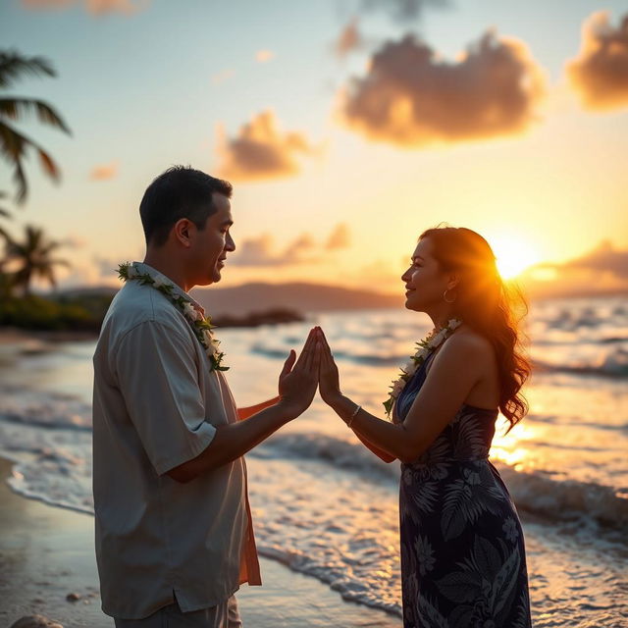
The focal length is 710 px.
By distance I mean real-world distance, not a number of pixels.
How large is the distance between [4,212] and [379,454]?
33.6 metres

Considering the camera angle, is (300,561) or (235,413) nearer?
(235,413)

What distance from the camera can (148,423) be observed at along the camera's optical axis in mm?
2260

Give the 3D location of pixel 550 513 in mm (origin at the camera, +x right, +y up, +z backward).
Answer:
(2539, -2139, -7574)

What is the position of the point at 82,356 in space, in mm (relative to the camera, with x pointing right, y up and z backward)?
(-10836, -2002, -33156)

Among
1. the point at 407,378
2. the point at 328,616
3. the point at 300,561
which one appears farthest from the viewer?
the point at 300,561

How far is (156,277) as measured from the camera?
2531 millimetres

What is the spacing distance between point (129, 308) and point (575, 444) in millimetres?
9820

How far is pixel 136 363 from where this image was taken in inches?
89.1

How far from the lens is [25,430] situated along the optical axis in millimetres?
12398

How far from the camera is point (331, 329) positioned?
2532 inches

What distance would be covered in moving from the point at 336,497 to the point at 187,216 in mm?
6205

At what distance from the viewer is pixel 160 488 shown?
2367 millimetres

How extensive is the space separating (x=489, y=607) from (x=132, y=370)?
1737 mm

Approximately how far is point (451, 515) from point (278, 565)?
10.8 feet

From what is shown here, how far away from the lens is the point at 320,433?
38.6ft

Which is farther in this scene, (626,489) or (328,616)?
(626,489)

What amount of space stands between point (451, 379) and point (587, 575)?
3.70 metres

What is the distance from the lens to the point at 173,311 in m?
2.41

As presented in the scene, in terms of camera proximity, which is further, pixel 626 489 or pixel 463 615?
pixel 626 489

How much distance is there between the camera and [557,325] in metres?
48.6

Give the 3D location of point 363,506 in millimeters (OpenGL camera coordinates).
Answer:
(547, -2128, -7805)

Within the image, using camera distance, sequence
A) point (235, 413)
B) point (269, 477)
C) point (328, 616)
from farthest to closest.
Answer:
point (269, 477) > point (328, 616) > point (235, 413)
